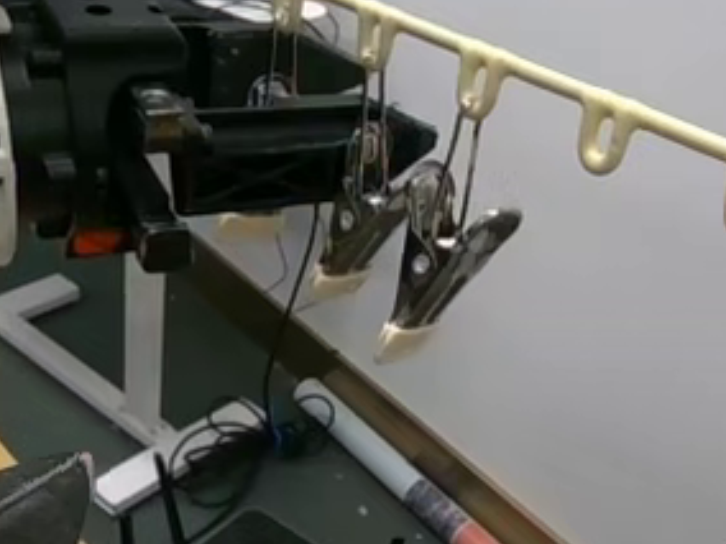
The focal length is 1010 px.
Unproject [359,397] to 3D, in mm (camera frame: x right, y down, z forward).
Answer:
(-5, 191, 1499)

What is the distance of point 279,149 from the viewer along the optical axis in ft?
0.812

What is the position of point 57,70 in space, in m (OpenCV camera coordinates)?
(-0.070, -0.046, 0.233)

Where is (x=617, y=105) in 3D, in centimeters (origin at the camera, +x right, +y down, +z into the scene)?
(4.9, -3.2, 19.6)

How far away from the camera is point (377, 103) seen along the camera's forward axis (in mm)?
258

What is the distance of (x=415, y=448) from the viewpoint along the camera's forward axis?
142.0 cm

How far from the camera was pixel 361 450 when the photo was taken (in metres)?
1.421

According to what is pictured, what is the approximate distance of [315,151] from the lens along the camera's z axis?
253 mm

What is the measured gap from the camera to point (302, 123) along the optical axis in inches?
9.90

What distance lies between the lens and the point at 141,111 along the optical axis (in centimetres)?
22.8

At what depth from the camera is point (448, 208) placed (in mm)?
234

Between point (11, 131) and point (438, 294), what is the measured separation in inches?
4.13

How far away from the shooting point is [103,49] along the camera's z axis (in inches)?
9.16
